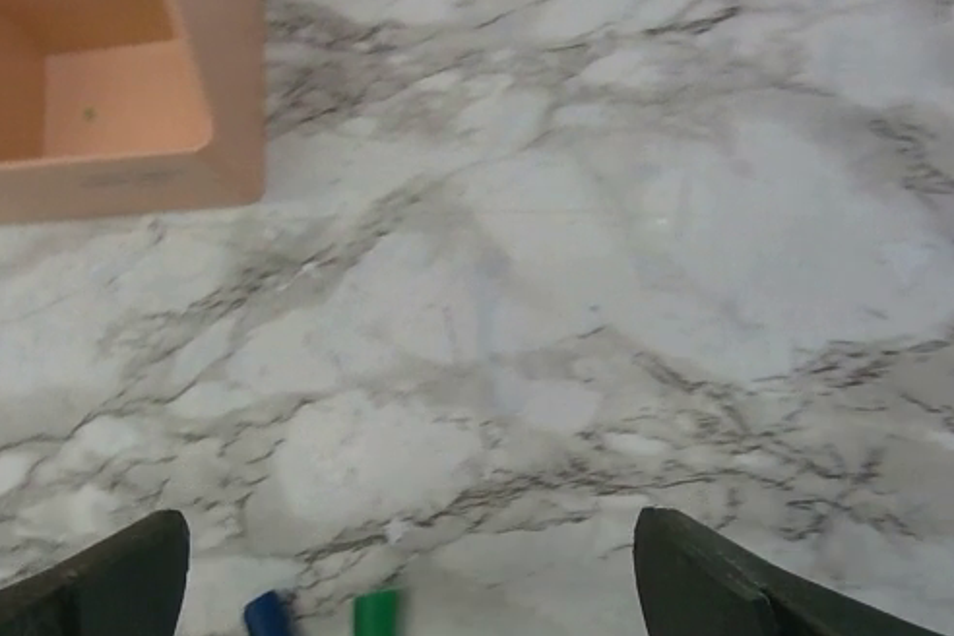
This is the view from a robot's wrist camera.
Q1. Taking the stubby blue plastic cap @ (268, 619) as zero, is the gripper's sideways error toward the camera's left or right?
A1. Right

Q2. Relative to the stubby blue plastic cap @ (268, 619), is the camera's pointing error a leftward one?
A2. No

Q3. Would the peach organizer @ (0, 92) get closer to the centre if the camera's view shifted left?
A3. Yes

